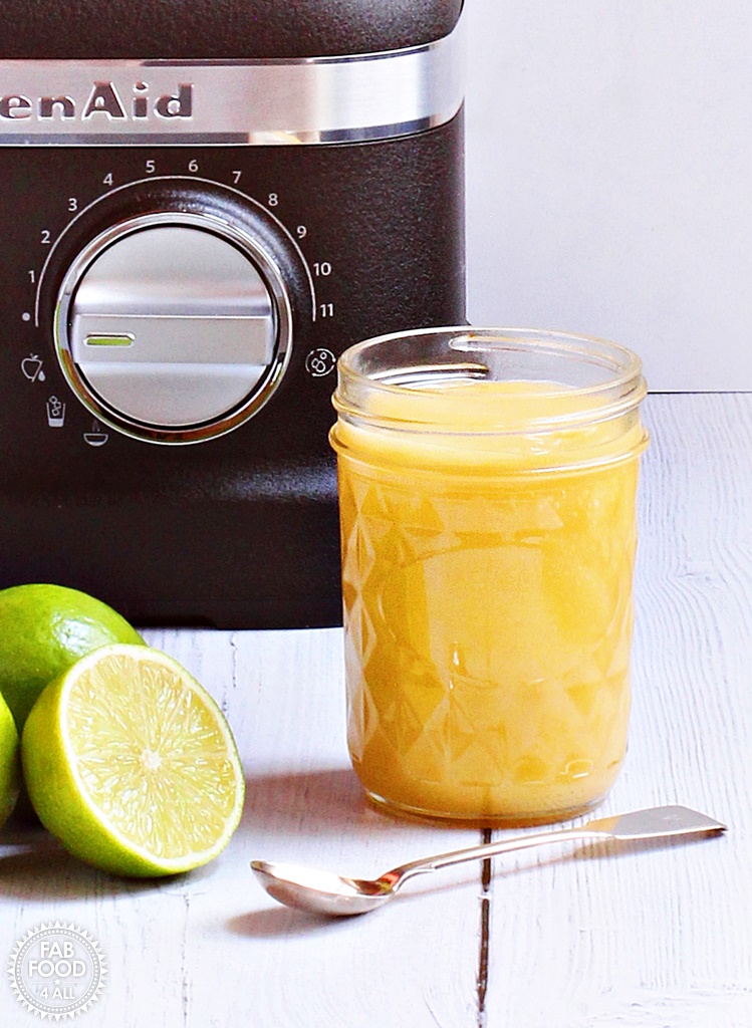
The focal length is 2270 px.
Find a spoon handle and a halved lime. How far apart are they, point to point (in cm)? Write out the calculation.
Spoon handle: pixel (585, 831), depth ≈ 49.2 cm
Halved lime: pixel (133, 763), depth ≈ 48.7 cm
Gap across the image ≈ 9.9 cm
Depth gap = 49.2 - 48.7 = 0.5 cm
Straight-line distance = sqrt(gap across the image^2 + depth gap^2) = sqrt(9.9^2 + 0.5^2) = 9.9 cm
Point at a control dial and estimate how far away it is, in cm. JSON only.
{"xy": [174, 325], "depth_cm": 58.1}
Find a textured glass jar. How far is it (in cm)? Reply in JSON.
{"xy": [488, 569], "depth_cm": 49.1}
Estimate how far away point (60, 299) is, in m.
0.584
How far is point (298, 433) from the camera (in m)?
0.600
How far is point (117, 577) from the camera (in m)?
0.612
